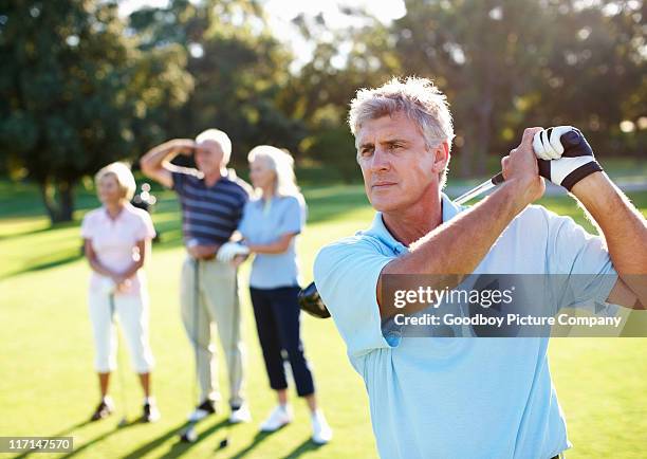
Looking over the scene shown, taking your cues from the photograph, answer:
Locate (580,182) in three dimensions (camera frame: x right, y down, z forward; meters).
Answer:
(0.62, -0.11, 1.75)

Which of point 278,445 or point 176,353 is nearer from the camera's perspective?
point 278,445

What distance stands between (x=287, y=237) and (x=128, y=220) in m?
1.49

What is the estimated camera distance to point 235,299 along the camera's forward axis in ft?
18.9

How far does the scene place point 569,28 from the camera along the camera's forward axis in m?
40.1

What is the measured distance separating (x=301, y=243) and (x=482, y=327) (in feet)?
45.2

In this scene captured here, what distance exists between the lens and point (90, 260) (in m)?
5.95

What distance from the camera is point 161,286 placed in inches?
466

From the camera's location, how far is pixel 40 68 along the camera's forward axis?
27.1m

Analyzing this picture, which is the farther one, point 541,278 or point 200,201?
point 200,201

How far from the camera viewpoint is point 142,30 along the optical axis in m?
39.2

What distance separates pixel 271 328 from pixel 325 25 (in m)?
43.8

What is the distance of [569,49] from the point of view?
4109 cm

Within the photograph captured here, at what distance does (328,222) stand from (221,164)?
13.9 meters

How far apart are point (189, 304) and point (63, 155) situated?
2289 cm

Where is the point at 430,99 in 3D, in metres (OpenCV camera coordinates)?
(0.30, -0.36, 2.02)

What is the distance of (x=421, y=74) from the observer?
4206cm

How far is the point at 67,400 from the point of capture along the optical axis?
20.5ft

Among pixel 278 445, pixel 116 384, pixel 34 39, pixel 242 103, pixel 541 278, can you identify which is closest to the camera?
pixel 541 278

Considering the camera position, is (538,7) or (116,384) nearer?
(116,384)

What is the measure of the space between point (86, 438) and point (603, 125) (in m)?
46.2

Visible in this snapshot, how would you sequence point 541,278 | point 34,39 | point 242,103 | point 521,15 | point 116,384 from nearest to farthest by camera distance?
1. point 541,278
2. point 116,384
3. point 34,39
4. point 521,15
5. point 242,103

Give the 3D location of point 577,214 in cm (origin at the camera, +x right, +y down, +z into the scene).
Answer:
(644, -39, 1828)
